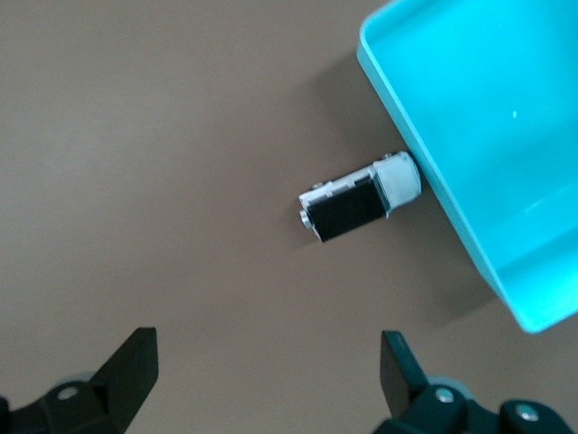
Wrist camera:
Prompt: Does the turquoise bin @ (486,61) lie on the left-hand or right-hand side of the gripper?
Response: right

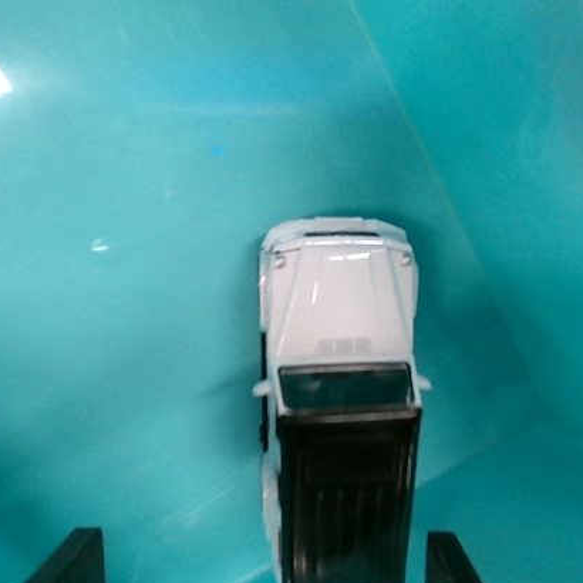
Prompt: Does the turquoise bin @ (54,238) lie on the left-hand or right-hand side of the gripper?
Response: left

